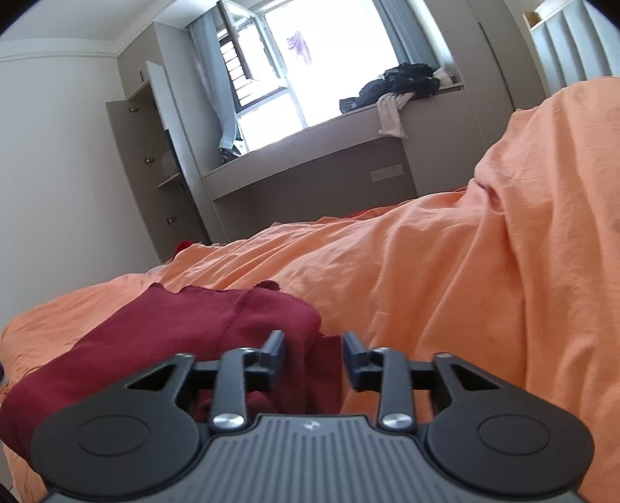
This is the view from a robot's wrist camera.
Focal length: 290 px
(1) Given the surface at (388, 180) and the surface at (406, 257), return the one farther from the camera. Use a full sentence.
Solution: Depth comparison of the surface at (388, 180) and the surface at (406, 257): the farther is the surface at (388, 180).
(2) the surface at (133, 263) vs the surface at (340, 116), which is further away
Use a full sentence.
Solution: Of the surface at (133, 263) and the surface at (340, 116), the one farther from the camera is the surface at (133, 263).
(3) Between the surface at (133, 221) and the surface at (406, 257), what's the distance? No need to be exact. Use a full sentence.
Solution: The estimated distance from the surface at (406, 257) to the surface at (133, 221) is 2.3 metres.
